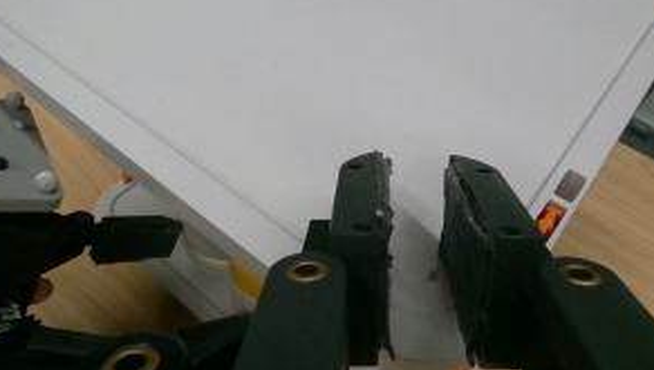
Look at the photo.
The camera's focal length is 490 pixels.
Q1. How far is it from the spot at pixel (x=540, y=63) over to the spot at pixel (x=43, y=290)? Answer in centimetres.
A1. ~21.8 centimetres

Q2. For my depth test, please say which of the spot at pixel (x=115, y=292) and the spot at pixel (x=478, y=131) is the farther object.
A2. The spot at pixel (x=115, y=292) lies farther out.

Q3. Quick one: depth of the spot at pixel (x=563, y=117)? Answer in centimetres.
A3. The depth is 13.3 centimetres.

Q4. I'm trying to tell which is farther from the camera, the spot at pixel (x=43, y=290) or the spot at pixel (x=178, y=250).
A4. The spot at pixel (x=178, y=250), I'd say.

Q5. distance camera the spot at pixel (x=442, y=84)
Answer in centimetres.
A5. The spot at pixel (x=442, y=84) sits about 14.4 centimetres away.

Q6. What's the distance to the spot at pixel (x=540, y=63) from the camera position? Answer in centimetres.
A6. The camera is 14.8 centimetres from the spot at pixel (x=540, y=63).

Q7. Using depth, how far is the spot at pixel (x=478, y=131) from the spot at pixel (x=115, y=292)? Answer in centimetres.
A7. I get 24.2 centimetres.

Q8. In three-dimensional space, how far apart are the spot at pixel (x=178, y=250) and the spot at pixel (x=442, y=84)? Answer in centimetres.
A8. Just about 20.8 centimetres.

